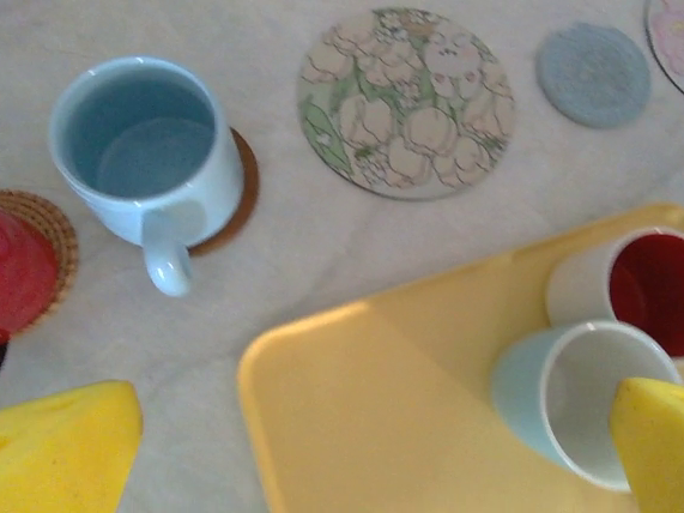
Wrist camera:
For alignment with the small grey coaster located at (592, 73), would you move the gripper left or right?
a) left b) right
Answer: b
Find: distance between gripper tips and the floral coaster located at (407, 102).
a) 196 millimeters b) 331 millimeters
Answer: b
Side of the brown coaster located at (242, 181) with respect to the end effector: left or right?
a) right b) left
Answer: b
Quick sanity check: is the blue mug closer than 210 millimeters to the end effector tips?
a) No b) Yes
Answer: a
The woven coaster located at (65, 246): left or right of the hand?
a) left b) right
Answer: a
